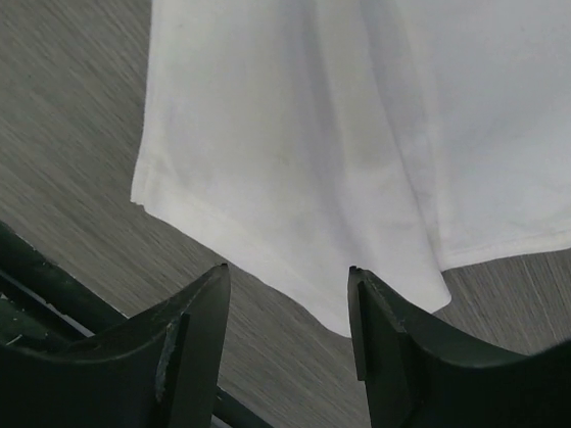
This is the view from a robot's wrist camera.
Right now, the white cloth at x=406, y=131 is 9.4 cm from the gripper tips.
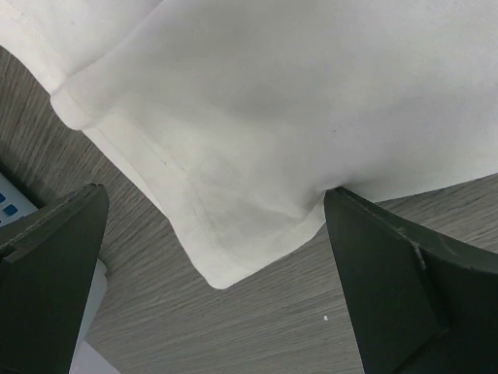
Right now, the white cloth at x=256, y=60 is 5.3 cm from the gripper tips.
